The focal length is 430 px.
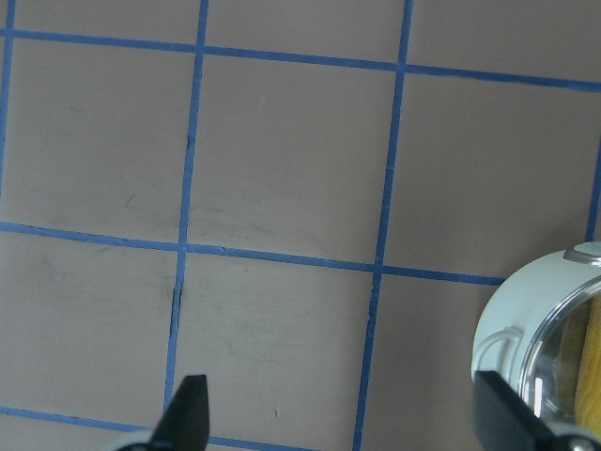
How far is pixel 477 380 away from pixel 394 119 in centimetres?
41.5

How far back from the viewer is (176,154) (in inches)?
20.84

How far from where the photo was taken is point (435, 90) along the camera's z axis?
510 millimetres

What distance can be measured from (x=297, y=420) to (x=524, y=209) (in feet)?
1.232

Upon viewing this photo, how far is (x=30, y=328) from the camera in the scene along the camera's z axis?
551 mm

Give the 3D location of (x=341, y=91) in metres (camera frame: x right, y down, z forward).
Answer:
(0.044, -0.158, 0.516)

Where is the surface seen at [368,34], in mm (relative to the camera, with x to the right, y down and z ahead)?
(75, -224, 510)

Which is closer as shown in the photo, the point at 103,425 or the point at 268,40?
the point at 268,40

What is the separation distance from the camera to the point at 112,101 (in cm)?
53.0

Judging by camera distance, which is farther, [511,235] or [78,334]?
[78,334]

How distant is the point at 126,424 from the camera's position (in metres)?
0.551

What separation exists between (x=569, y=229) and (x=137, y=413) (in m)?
0.575

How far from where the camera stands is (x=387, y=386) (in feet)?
1.745

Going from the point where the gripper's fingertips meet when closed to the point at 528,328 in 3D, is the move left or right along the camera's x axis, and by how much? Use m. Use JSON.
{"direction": "right", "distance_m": 0.193}

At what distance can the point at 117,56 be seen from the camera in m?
0.526

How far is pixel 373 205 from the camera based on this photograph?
0.521 metres

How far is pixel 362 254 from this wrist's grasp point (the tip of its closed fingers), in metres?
0.370

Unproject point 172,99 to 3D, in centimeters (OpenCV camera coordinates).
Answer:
(-16.0, -15.2, 52.6)

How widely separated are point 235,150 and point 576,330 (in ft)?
1.445

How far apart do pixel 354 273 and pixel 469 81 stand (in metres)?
0.264

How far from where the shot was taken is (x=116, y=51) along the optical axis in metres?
0.526

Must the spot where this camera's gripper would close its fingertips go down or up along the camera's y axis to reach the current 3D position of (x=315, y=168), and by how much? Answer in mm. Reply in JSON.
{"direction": "up", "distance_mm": 126}

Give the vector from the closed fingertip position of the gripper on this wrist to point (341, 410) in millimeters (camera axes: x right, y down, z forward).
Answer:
(34, 170, 376)

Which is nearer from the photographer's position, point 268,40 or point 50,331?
point 268,40

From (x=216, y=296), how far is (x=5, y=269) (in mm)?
273
